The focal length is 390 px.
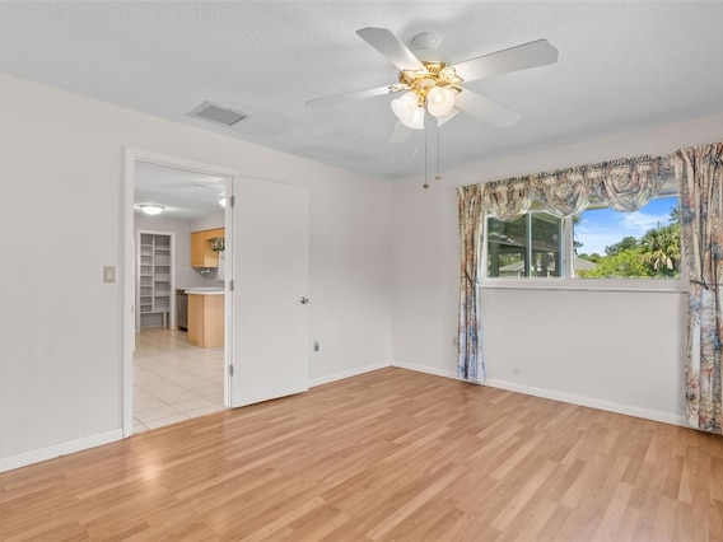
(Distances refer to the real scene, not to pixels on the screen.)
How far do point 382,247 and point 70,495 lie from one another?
12.6ft

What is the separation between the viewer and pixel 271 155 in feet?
12.8

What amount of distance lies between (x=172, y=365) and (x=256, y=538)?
3.89 m

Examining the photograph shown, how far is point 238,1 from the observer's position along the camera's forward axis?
5.84 feet

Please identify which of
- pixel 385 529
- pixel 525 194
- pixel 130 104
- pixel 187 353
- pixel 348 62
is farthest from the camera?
pixel 187 353

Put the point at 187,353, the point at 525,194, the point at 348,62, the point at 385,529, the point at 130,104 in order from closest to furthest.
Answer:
the point at 385,529, the point at 348,62, the point at 130,104, the point at 525,194, the point at 187,353

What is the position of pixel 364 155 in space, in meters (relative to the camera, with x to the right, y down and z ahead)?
(0.04, -1.22, 4.11)

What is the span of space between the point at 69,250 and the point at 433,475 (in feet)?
9.34

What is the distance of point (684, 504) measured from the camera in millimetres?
2088

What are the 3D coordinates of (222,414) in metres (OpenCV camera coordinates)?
(-1.22, 1.26, 3.42)

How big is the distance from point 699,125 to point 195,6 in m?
3.69

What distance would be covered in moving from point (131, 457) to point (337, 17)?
116 inches

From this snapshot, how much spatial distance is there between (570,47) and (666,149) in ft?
5.85

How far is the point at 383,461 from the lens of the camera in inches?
101

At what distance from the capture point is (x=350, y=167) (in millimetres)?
4563

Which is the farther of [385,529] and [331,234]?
[331,234]

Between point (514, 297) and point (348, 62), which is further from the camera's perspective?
point (514, 297)

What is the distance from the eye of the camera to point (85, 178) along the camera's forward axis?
9.07 feet

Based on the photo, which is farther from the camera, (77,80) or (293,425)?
(293,425)

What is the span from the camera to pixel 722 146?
2.91m

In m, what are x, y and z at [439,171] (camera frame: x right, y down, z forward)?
(0.94, -1.20, 4.64)

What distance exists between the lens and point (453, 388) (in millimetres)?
4161

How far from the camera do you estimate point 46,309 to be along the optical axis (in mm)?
2593
